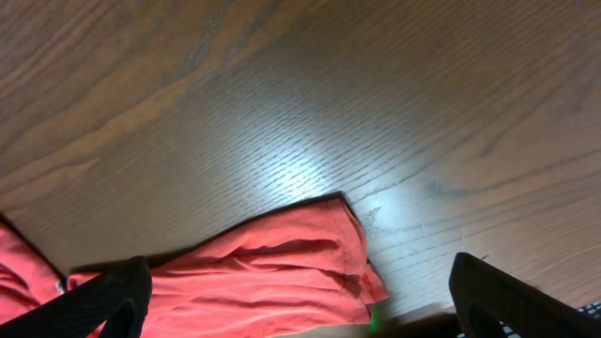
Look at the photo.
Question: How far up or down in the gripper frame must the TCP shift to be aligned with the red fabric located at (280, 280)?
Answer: The gripper should go 179mm down.

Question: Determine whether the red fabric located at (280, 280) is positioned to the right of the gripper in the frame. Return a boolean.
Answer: False

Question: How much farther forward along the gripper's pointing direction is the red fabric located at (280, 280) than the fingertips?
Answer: 180mm in the pointing direction.

